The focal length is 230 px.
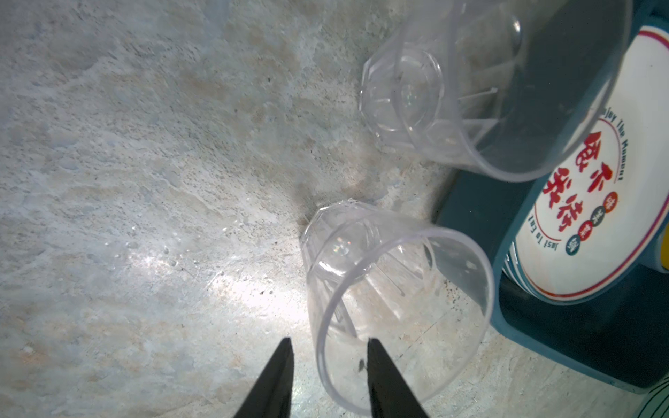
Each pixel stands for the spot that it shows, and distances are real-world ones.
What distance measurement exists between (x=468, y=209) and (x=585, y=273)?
16.1 centimetres

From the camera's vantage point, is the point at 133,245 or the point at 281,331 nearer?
the point at 133,245

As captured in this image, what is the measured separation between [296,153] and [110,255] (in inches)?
4.83

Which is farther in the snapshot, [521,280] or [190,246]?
[521,280]

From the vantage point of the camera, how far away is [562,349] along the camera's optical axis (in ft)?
0.620

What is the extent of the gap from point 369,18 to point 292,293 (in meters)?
0.180

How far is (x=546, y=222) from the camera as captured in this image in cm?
19.6

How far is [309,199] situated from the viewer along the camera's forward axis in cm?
16.2

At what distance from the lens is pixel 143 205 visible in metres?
0.135

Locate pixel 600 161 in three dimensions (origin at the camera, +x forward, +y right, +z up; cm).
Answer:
(19.6, 22.6, 4.2)

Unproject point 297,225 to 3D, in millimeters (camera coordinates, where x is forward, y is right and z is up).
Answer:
(165, -23, -7)

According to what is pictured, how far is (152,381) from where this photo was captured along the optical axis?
0.163 m

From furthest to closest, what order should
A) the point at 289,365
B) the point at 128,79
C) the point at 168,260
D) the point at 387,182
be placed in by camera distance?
the point at 387,182 → the point at 168,260 → the point at 128,79 → the point at 289,365

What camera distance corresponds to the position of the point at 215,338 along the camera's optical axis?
169 millimetres

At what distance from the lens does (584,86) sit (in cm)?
11.7

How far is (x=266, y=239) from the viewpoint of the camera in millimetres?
161

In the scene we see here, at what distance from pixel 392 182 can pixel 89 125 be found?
181 millimetres
